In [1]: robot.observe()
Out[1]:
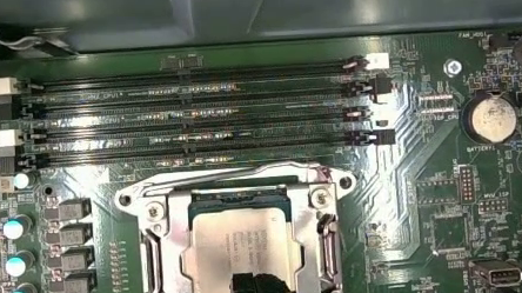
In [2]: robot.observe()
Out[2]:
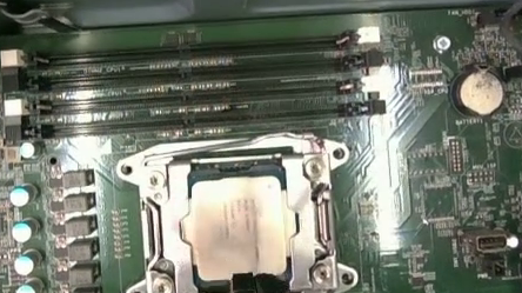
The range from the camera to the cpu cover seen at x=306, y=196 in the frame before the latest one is 19.5cm.
